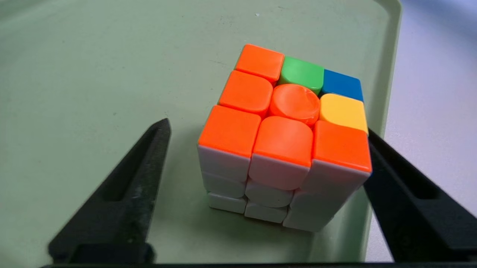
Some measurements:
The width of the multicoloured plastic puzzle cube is 2.2 inches.
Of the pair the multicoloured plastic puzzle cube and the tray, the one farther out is the tray.
